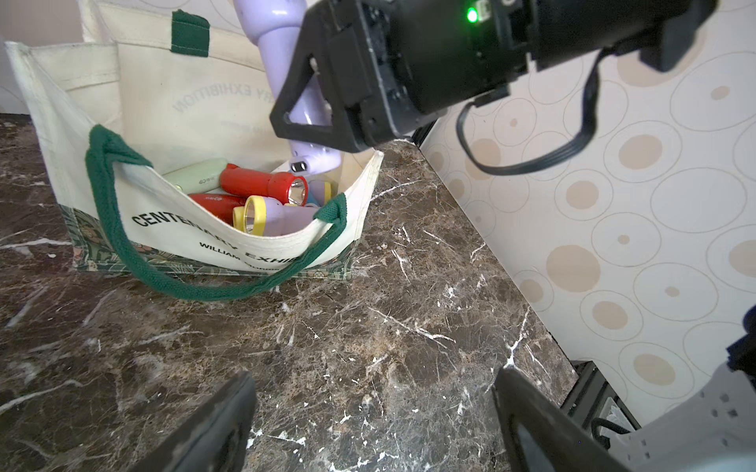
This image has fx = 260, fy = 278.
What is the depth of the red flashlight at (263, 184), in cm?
36.4
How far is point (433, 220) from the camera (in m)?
0.641
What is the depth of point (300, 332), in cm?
37.0
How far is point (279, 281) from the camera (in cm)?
27.4
